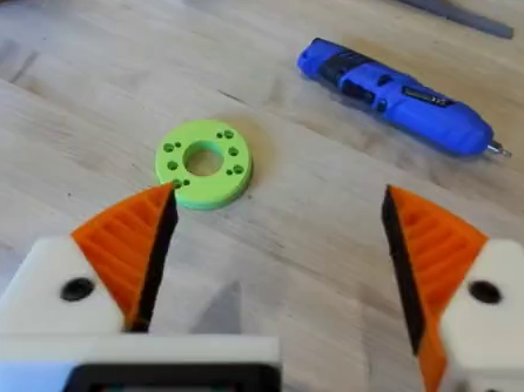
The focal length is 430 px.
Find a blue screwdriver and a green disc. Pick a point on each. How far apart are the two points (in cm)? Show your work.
Blue screwdriver: pixel (435, 116), depth: about 40.6 cm
Green disc: pixel (205, 193), depth: about 38.4 cm
Difference across the image: about 22.5 cm
Depth difference = 40.6 - 38.4 = 2.2 cm
Distance = sqrt(difference across the image^2 + depth difference^2) = sqrt(22.5^2 + 2.2^2) = 22.6 cm
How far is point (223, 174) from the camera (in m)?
0.392
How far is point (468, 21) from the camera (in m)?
0.510
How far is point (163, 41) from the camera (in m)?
0.477
